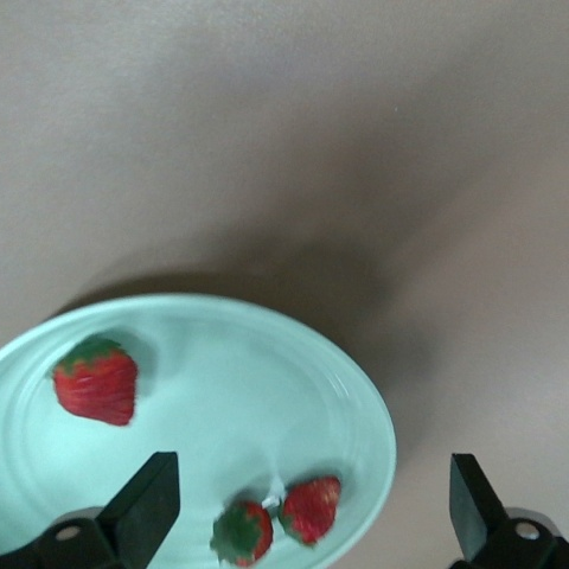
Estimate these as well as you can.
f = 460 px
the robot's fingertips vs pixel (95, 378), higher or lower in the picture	lower
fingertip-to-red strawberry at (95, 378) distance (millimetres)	95
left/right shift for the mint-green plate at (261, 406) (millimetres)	31 left
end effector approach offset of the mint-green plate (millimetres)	64
